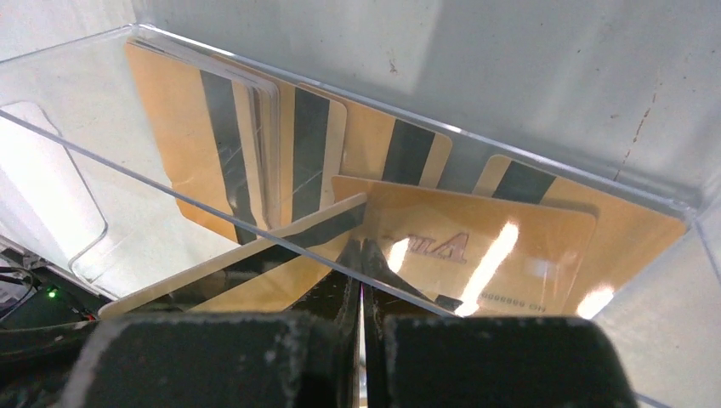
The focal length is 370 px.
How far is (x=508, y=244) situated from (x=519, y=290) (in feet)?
0.071

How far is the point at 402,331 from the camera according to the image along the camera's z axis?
1.36 inches

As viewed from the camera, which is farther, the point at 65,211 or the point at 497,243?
the point at 65,211

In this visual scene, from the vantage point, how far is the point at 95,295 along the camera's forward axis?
1.382 feet

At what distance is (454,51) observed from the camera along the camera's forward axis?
0.097 metres

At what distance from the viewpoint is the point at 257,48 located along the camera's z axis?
0.121 meters

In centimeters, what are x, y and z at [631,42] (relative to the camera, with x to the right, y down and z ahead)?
(6.0, -3.6, 8.0)

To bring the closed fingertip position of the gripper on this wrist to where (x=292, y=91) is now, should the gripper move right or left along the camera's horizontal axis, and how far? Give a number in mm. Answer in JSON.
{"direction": "left", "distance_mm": 23}

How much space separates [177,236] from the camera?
0.234 m

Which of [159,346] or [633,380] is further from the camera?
[633,380]

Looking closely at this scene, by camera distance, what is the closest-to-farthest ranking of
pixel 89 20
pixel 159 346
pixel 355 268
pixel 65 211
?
pixel 159 346 → pixel 355 268 → pixel 89 20 → pixel 65 211

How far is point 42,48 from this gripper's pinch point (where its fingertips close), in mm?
174

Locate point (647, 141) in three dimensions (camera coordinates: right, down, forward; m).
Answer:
(0.072, -0.016, 0.091)

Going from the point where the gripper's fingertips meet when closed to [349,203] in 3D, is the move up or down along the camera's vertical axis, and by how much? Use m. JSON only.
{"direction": "up", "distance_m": 0.018}

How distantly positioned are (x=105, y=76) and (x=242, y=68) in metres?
0.084

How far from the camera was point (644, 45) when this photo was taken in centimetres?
8.0

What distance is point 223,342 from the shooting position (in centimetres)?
3.3

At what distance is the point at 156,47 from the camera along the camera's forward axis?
133 millimetres

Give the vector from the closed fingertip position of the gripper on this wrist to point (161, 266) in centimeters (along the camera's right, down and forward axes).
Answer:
(-15.4, 2.9, 12.8)

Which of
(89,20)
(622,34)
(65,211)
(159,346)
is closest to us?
(159,346)

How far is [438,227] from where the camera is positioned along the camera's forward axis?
0.129 metres

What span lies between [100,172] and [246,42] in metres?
0.162

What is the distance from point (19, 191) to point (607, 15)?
412 millimetres

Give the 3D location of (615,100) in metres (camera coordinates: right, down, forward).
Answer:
(0.062, -0.026, 0.088)

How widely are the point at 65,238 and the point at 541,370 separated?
41.9 centimetres

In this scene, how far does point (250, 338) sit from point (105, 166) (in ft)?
0.770

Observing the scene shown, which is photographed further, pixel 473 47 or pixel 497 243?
pixel 497 243
